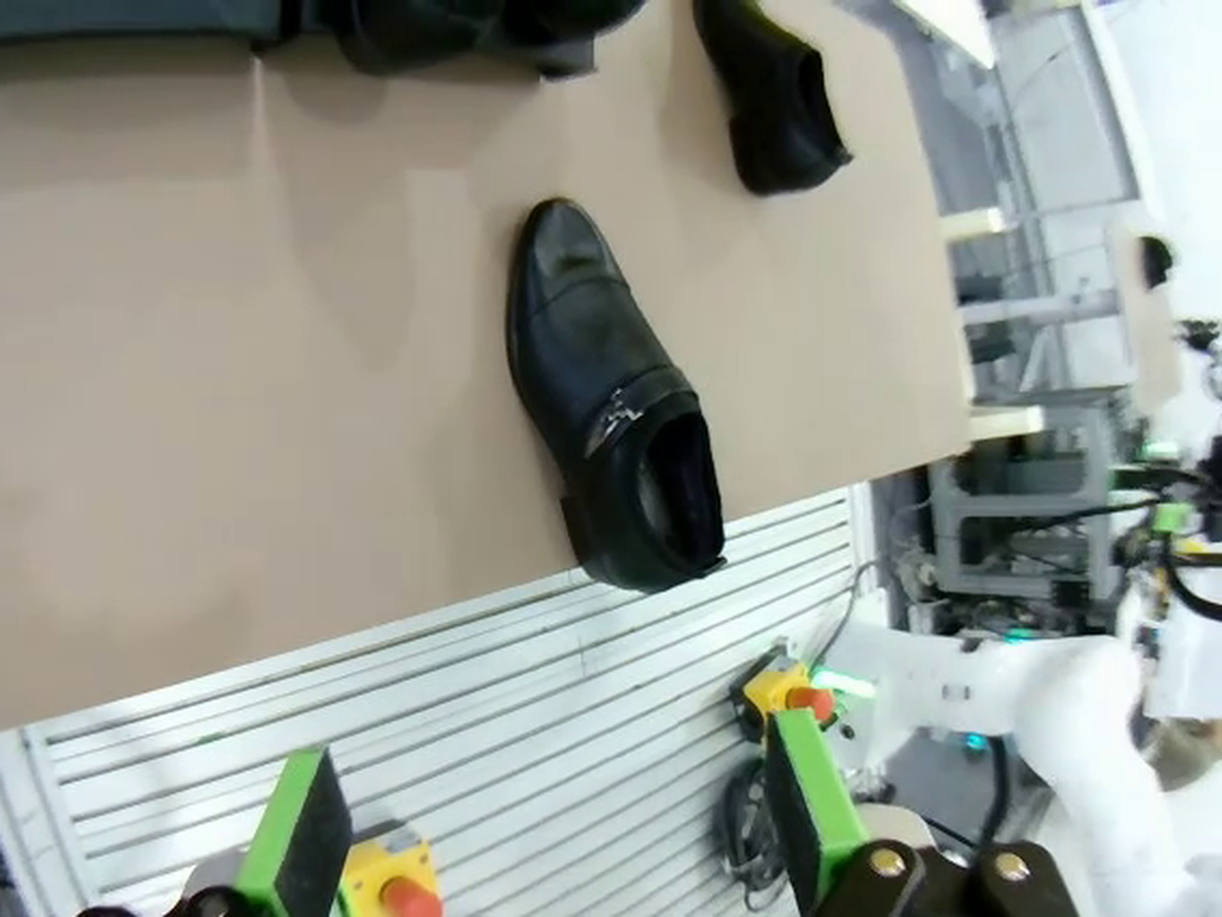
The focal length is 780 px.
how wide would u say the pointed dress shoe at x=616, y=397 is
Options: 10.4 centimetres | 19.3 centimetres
10.4 centimetres
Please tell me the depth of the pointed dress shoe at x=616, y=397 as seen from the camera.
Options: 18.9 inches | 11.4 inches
18.9 inches
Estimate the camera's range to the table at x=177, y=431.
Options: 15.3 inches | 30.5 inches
15.3 inches
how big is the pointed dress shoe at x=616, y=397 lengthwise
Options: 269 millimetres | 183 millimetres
269 millimetres
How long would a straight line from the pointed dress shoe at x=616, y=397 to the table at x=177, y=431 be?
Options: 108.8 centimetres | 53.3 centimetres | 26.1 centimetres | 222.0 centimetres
26.1 centimetres
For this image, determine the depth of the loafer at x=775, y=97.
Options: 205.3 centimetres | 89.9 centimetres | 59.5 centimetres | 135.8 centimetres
59.5 centimetres
